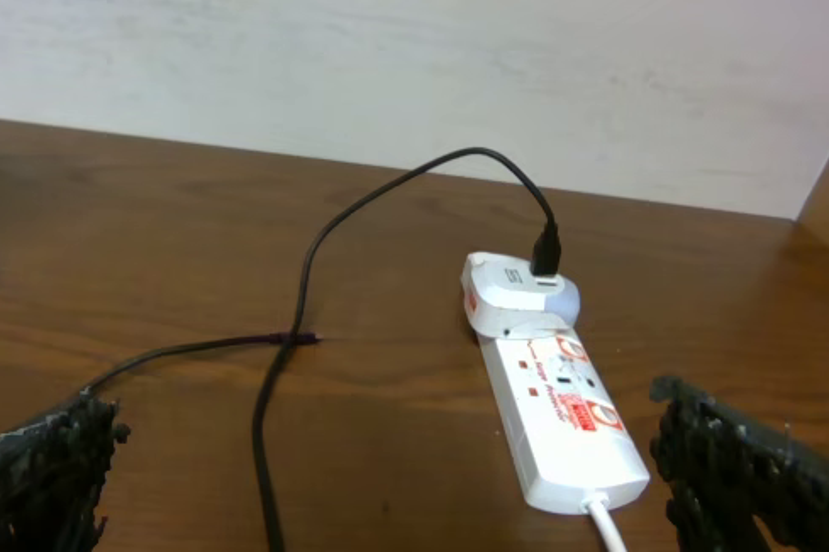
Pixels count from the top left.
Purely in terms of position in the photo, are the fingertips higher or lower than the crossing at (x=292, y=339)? Lower.
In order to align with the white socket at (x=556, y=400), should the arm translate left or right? Right.
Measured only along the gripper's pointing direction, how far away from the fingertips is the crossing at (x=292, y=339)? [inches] 8.6 inches.
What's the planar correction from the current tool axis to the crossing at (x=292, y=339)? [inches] Left: 2.1 inches, down: 5.0 inches.
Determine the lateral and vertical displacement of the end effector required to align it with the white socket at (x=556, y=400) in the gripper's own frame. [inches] Right: 3.9 inches, down: 5.1 inches.
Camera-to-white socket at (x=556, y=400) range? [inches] 11.7 inches.
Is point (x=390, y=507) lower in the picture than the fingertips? Yes.
